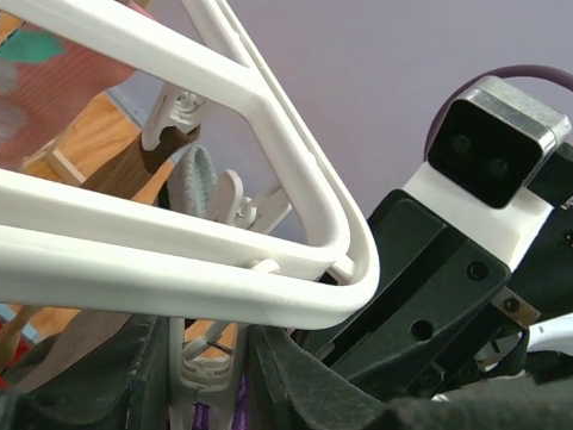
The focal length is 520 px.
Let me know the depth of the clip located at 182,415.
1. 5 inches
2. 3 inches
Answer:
1. 5 inches
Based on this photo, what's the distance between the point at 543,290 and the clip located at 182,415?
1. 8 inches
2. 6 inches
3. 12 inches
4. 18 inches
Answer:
1. 8 inches
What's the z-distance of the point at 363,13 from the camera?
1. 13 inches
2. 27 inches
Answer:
2. 27 inches
